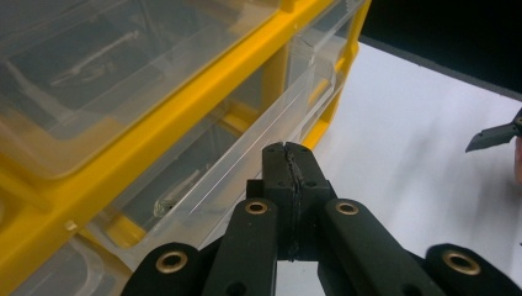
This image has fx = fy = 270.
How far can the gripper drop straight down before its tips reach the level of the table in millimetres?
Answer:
I'd estimate 188 millimetres.
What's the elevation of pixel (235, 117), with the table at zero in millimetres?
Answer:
It's 121 millimetres up.
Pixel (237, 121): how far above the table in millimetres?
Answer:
It's 120 millimetres up.
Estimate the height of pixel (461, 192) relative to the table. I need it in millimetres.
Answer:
It's 0 millimetres up.
